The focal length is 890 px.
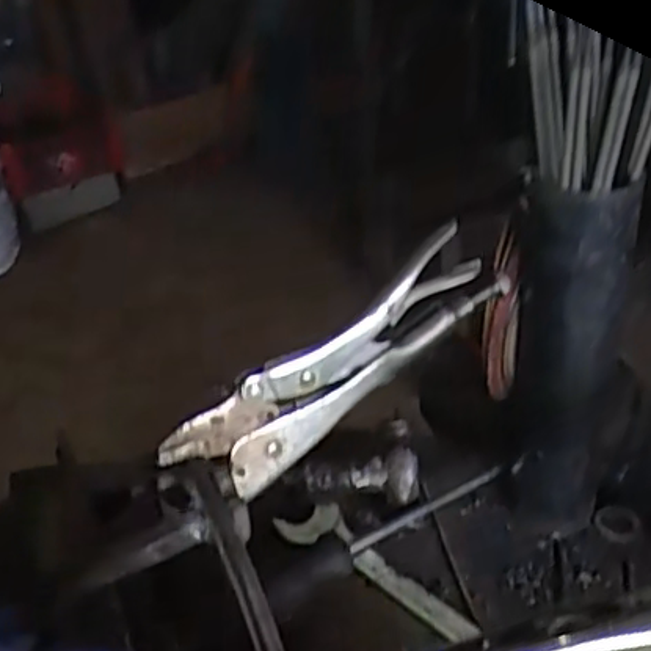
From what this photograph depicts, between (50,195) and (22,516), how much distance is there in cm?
221.8

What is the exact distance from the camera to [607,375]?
0.47 m

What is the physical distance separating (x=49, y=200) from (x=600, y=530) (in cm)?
230.3

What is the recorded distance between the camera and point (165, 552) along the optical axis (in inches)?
13.49

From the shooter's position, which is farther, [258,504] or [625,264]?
[258,504]

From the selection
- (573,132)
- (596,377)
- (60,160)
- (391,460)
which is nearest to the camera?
(573,132)

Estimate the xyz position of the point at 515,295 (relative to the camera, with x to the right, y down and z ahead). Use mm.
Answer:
(99, -15, 464)

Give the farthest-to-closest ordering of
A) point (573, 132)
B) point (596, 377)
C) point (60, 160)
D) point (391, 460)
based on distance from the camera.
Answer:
point (60, 160), point (391, 460), point (596, 377), point (573, 132)

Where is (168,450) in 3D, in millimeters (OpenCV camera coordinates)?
(-65, 52, 372)

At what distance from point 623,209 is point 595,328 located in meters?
0.07

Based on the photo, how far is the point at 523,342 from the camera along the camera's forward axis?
0.47 metres

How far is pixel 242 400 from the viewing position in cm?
38.6

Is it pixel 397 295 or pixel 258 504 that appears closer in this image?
pixel 397 295

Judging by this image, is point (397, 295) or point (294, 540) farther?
point (294, 540)

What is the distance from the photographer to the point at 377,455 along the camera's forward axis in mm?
512

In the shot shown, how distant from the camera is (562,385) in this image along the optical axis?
460 mm

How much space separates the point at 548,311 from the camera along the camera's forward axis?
442mm

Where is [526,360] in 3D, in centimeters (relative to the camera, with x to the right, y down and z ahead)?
(10.7, 1.8, 47.5)

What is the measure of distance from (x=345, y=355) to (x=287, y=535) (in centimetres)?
13.5

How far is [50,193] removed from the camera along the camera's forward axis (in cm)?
254.8

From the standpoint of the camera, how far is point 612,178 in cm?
40.2

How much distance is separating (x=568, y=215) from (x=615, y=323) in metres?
0.07

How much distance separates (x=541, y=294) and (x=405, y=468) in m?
0.13
